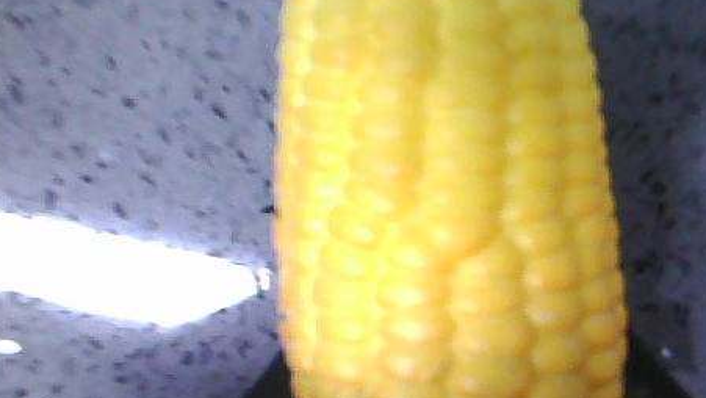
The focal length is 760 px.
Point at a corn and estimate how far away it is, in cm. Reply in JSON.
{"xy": [445, 232], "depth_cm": 8.2}
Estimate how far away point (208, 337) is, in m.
0.14
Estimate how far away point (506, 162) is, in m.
0.09
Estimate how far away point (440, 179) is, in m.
0.08
